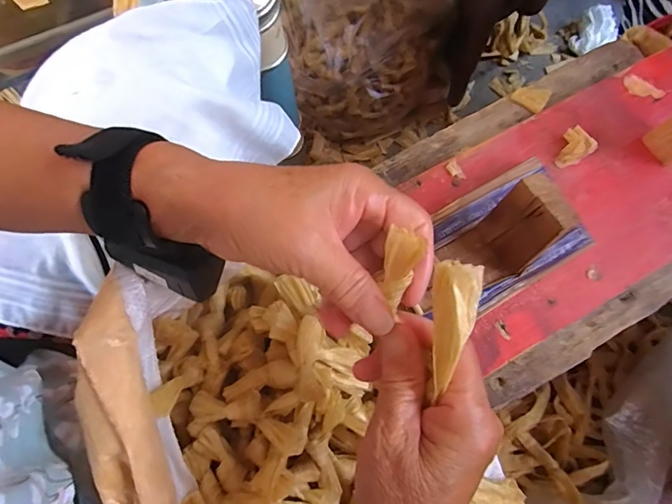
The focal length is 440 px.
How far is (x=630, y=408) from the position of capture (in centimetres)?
60.3

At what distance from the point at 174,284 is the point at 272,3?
1.149 feet

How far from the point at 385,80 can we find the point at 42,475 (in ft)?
2.23

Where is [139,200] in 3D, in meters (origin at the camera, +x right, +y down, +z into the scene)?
(-0.097, -0.025, 0.226)

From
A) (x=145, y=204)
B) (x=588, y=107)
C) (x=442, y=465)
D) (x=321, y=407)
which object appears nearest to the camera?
(x=442, y=465)

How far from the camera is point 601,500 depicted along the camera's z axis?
536mm

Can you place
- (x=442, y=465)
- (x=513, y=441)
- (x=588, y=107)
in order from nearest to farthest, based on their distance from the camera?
(x=442, y=465) < (x=588, y=107) < (x=513, y=441)

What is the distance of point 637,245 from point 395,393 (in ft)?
0.91

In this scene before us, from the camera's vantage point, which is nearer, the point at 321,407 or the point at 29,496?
the point at 29,496

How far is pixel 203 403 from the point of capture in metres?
0.33

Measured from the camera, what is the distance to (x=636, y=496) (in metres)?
0.53

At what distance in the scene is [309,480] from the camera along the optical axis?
1.145 feet

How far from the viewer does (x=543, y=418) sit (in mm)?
639

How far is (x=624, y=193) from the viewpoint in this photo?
1.206 feet

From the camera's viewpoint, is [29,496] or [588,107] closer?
[29,496]

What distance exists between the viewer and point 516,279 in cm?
32.9

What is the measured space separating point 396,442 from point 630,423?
1.889 ft

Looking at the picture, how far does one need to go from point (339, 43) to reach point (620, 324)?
0.58m

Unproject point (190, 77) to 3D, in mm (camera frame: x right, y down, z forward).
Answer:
(-121, -146, 378)

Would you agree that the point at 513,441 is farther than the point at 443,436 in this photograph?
Yes

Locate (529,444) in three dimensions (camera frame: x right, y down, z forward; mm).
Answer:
(284, 282, 631)

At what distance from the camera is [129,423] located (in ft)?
0.91

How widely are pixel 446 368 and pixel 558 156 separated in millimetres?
261
